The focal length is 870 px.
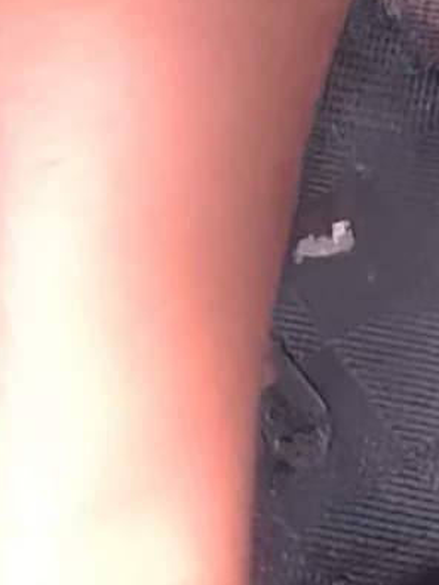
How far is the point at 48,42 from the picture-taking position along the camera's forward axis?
18.4 cm

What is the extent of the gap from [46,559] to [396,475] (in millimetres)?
1033

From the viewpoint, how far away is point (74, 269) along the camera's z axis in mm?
197

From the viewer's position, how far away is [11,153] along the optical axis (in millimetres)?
195

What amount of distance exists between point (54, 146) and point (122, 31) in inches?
1.10

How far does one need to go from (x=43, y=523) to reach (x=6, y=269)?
6.7 cm

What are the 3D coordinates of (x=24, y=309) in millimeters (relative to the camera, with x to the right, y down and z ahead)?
(-44, 4, 202)

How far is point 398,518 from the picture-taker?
1.178 meters

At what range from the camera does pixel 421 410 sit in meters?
1.230

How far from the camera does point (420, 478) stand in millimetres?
1195

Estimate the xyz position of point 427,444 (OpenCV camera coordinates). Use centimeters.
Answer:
(30.0, 21.9, 121.7)

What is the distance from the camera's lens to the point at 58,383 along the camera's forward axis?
0.206m

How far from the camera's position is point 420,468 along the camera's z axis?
1.202 m

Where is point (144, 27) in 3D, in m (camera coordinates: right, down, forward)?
(-0.014, -0.051, 0.179)

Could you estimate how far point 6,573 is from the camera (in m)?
0.238
